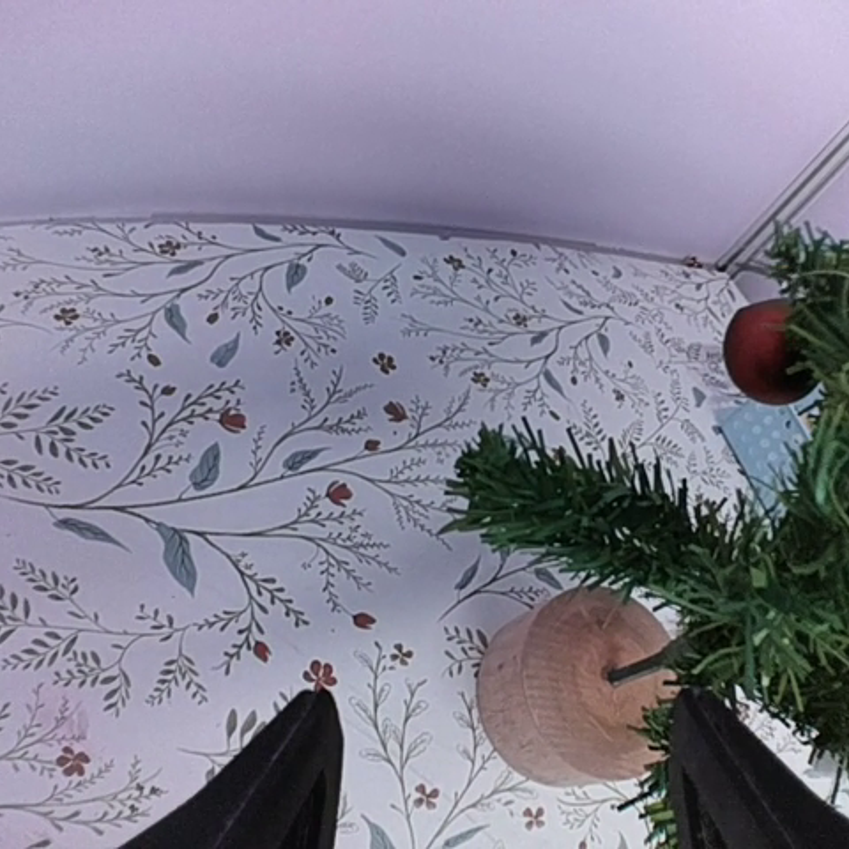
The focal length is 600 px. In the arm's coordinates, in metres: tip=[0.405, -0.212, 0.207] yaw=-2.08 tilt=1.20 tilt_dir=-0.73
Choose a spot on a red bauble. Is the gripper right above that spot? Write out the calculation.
Red bauble: pixel (763, 331)
Spot straight below the gripper: (289, 780)
Offset right in the picture ≈ 0.121 m
Offset up in the picture ≈ 0.159 m
Picture right, in the arm's axes = (cos(yaw), sin(yaw)) = (cos(-2.08), sin(-2.08)) = (-0.487, -0.873)
Picture up, in the arm's axes = (-sin(yaw), cos(yaw)) = (0.873, -0.487)
Move = offset right * picture right + offset up * picture up = 0.121 * (-0.487, -0.873) + 0.159 * (0.873, -0.487) = (0.080, -0.183) m
New position = tip + move = (0.405, -0.212) + (0.080, -0.183) = (0.485, -0.395) m
Length of the move = sqrt(0.080^2 + (-0.183)^2) = 0.200 m
Lined up (within 0.02 m)? 0.200 >= 0.02, so no
